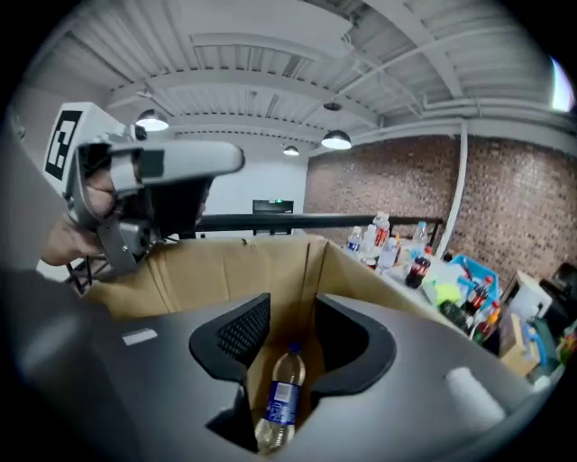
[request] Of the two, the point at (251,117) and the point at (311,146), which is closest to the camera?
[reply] the point at (251,117)
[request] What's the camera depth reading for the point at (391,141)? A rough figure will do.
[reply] ~2.2 m
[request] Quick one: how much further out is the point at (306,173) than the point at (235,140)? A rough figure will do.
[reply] ~1.3 m
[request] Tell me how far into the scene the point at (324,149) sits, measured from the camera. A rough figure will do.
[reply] ~4.5 m
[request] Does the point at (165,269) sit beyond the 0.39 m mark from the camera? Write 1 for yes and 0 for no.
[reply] 0
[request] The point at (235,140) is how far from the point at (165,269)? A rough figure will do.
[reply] ~6.1 m
